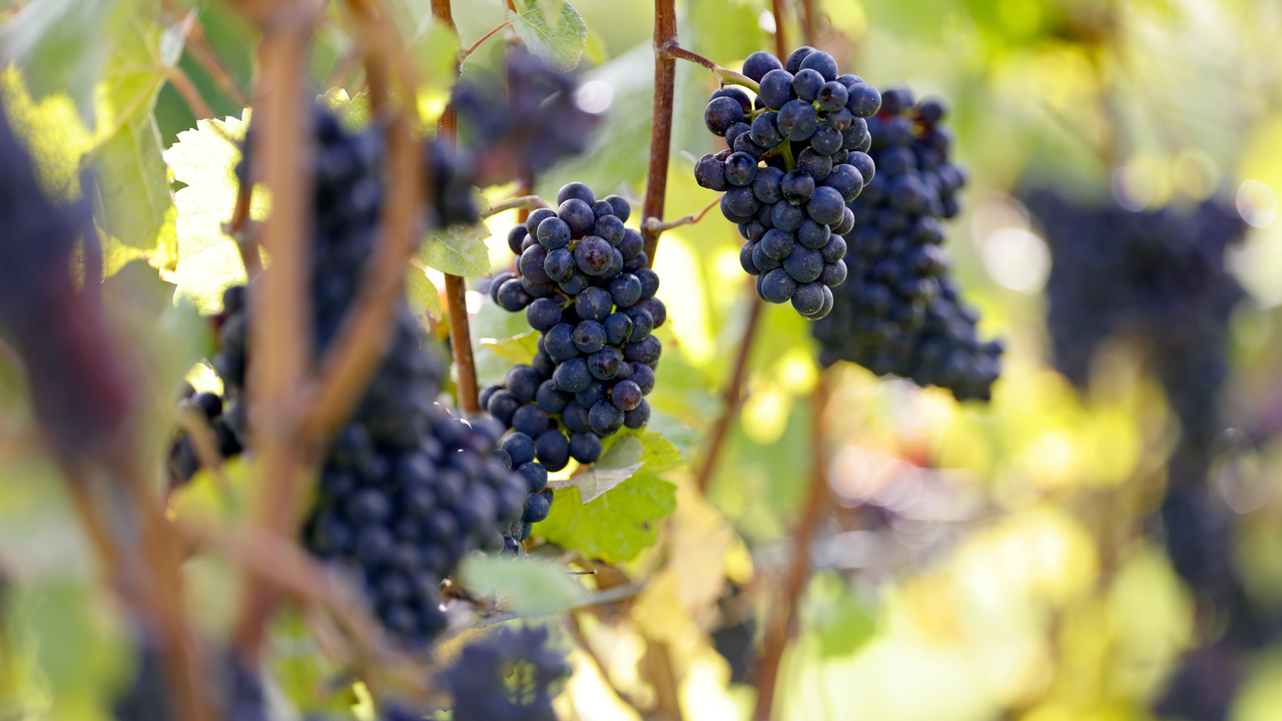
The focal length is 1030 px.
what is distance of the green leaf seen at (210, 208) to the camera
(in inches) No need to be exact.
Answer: Looks like 17in.
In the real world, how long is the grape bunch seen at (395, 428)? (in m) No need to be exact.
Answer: Maybe 0.17m.
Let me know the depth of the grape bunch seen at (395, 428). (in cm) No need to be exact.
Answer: The grape bunch seen at (395, 428) sits about 31cm away.
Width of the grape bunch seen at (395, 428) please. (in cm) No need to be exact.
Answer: roughly 8cm
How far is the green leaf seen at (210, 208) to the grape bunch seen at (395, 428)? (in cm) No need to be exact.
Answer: Roughly 20cm.
